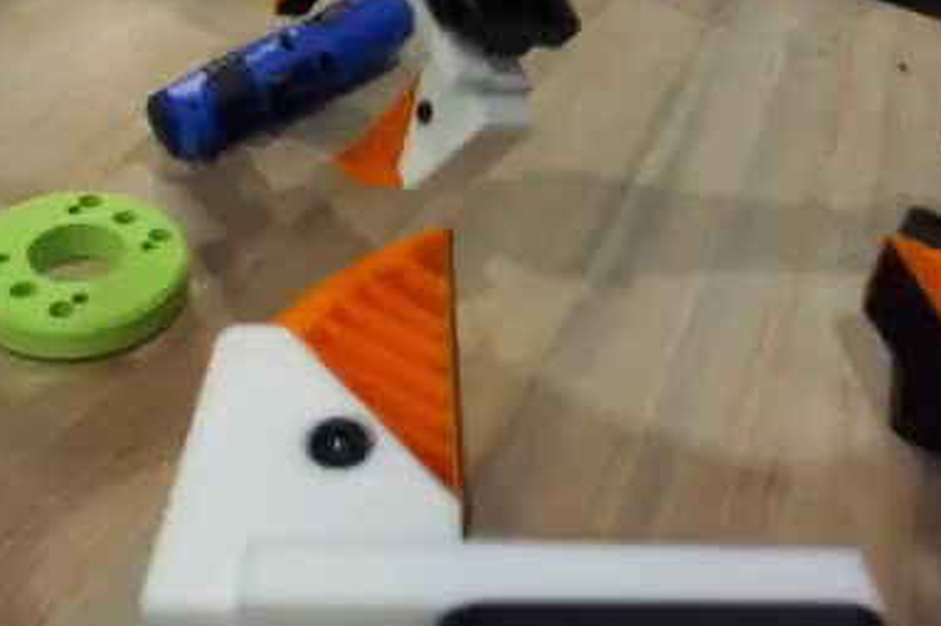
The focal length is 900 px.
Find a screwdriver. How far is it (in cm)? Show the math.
Position in the image: (279, 70)
Opposite edges: (266, 36), (303, 111)
Span in the image = √((303 − 266)² + (111 − 36)²) = 84 px
Physical span ≈ 4.5 cm
Distance from the camera = focal length × physical span / span in the image = 900 × 4.5 / 84 = 48.2 cm
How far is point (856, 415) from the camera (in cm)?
41.1
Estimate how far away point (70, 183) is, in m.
0.435
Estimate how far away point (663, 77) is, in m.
0.650
